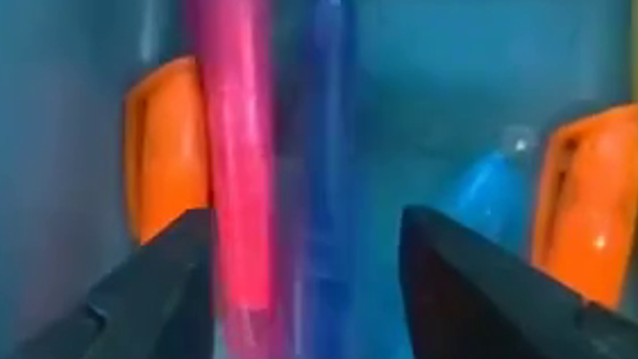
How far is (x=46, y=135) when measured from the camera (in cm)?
11.2

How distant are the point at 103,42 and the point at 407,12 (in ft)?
0.184

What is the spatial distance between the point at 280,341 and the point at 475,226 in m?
0.040

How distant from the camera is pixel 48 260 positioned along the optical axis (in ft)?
0.382

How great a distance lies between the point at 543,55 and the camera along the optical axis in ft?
0.450

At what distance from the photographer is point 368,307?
14.2 cm

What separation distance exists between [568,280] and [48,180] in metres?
0.086

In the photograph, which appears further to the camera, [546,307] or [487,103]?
[487,103]

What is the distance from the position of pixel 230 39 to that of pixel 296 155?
2.5cm

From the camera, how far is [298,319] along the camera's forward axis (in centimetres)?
13.6

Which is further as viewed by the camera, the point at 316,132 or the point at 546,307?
the point at 316,132

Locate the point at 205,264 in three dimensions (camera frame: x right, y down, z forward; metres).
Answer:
(-0.014, 0.010, 0.091)

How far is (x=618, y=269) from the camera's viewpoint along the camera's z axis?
5.12 inches

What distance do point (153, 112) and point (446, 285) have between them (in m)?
0.064

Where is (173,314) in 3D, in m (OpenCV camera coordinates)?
(-0.015, 0.013, 0.074)

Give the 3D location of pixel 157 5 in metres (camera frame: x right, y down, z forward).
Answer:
(-0.031, -0.033, 0.136)

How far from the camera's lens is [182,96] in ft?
0.420

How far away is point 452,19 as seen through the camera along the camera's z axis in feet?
0.451

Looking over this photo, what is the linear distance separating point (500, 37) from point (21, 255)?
91 mm

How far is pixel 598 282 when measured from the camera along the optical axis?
12.9 cm
